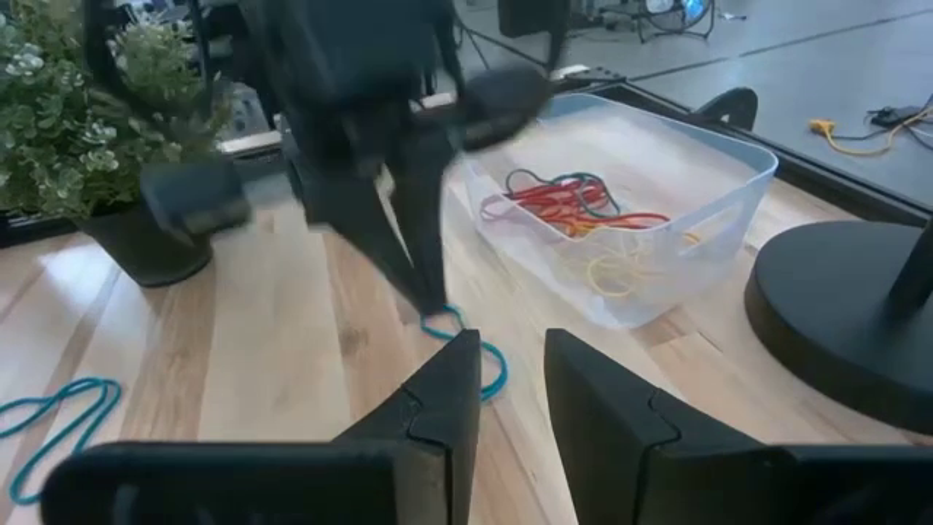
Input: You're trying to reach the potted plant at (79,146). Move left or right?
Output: In the photo, the potted plant at (79,146) is found to the left of the gripper.
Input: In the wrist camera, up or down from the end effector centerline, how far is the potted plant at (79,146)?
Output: In the wrist view, the vertical jog that puts the tool tip in line with the potted plant at (79,146) is 0.023 m up.
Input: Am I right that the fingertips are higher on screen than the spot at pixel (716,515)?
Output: Yes.
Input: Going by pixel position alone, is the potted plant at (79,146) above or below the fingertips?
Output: In the photo, the potted plant at (79,146) is above the fingertips.
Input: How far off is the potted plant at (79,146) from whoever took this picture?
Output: From the look of it, the potted plant at (79,146) is 0.280 m from the camera.
